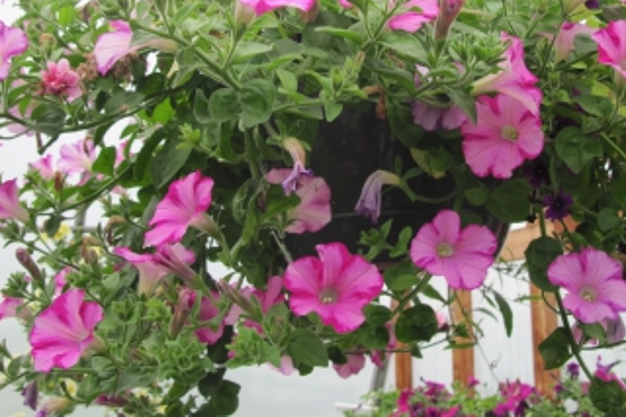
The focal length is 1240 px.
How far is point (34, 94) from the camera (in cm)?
76.3
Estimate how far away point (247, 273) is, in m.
0.768
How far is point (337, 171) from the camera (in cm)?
76.4
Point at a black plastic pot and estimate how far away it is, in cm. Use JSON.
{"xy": [351, 173], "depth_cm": 76.4}
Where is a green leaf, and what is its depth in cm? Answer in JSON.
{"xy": [542, 261], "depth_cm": 77.4}
